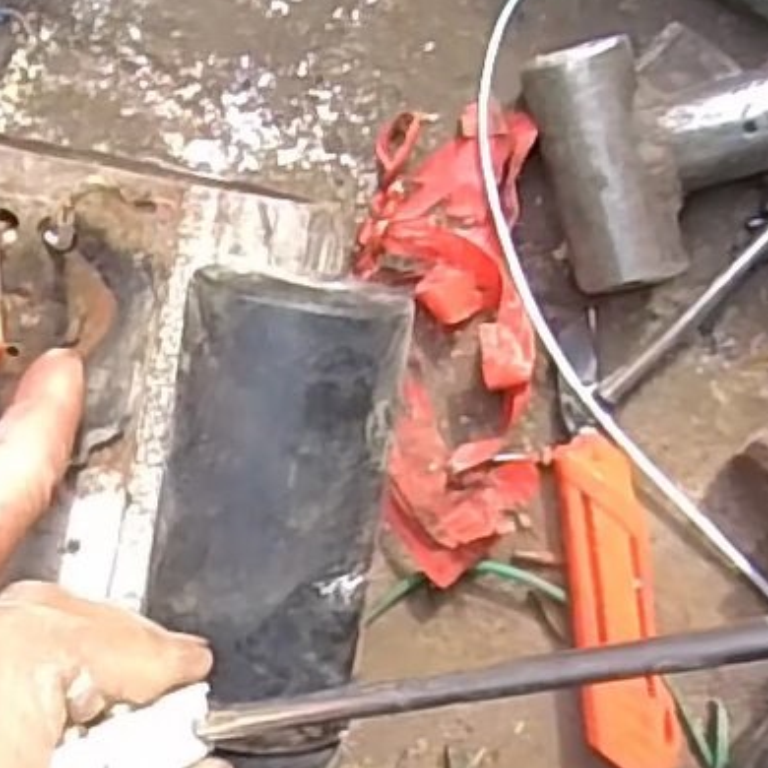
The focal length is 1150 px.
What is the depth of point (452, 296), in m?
0.433
